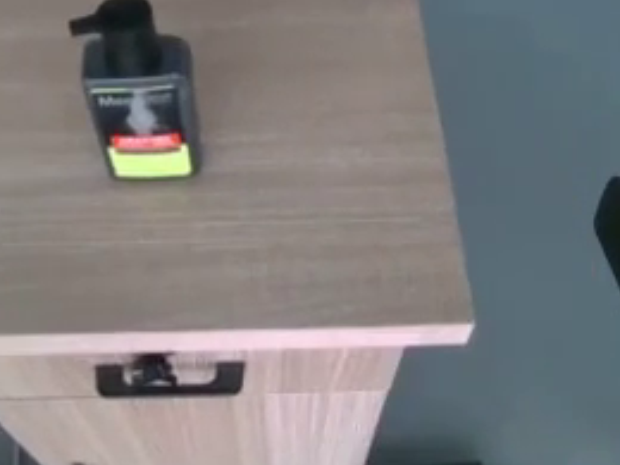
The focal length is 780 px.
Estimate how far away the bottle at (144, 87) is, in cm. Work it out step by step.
Physical span ≈ 6.2 cm
Edges: (86, 101), (189, 77)
Span in pixels = sqrt((189 - 86)^2 + (101 - 77)^2) = 106 px
Depth = focal length * physical span / span in pixels = 780 * 6.2 / 106 = 45.6 cm
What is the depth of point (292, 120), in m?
0.551
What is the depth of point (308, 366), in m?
0.554
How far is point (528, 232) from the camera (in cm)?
133.1
